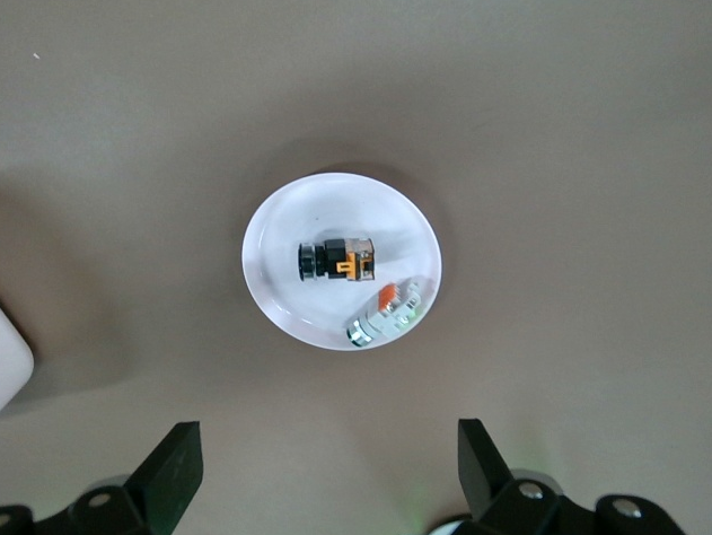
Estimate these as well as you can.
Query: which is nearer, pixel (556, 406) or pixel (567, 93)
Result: Pixel (567, 93).
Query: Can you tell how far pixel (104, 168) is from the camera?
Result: 39.7 cm from the camera.
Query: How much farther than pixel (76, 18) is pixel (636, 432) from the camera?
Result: Close to 15.5 cm.
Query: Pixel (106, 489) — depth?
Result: Somewhere near 10.9 cm.
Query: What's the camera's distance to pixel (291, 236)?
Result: Estimated at 41.1 cm.
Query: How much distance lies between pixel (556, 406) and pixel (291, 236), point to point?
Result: I'd say 34.9 cm.
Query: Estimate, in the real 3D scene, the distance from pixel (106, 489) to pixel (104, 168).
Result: My estimate is 36.4 cm.
